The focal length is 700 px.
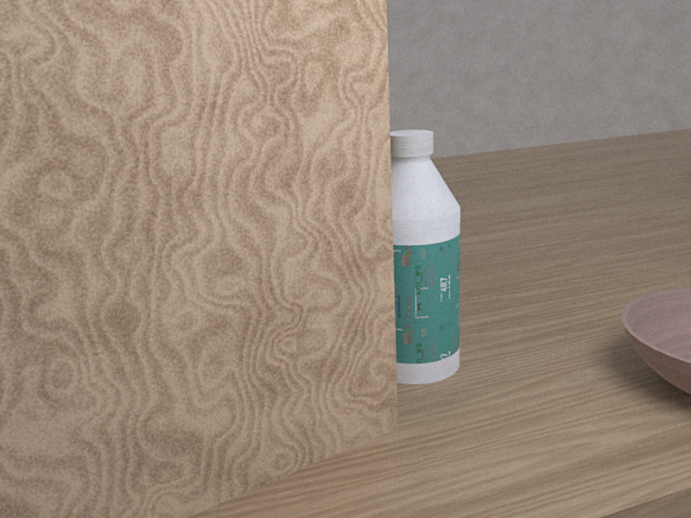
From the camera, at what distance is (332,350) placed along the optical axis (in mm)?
379

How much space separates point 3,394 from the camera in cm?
28.6

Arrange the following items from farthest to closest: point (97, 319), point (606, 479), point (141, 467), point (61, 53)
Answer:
point (606, 479) > point (141, 467) > point (97, 319) > point (61, 53)

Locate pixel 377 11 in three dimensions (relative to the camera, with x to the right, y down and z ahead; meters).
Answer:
(0.016, -0.122, 0.347)

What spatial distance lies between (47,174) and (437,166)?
3.266ft

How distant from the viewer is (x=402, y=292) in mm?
454

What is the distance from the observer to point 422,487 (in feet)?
1.198

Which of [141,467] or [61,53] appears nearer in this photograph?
[61,53]

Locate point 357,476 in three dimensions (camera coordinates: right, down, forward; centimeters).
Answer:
(0.6, 11.6, 37.6)

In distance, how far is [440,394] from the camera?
45.8 centimetres

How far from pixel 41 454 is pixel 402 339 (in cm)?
23.6

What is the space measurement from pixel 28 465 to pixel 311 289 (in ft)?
0.496

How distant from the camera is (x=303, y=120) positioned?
0.337 metres

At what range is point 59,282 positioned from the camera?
0.948 feet

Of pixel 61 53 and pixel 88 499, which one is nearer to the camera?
pixel 61 53

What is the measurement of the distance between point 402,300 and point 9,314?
244 millimetres

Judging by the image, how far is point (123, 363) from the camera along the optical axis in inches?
12.33

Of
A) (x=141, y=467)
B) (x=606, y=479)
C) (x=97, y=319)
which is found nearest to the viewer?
(x=97, y=319)

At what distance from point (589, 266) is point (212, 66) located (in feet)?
1.603

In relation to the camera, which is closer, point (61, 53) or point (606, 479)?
point (61, 53)

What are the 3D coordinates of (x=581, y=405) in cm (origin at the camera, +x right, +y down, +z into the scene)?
(14.6, 9.1, 43.6)

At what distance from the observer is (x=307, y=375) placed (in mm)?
373

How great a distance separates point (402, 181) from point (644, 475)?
0.215 metres
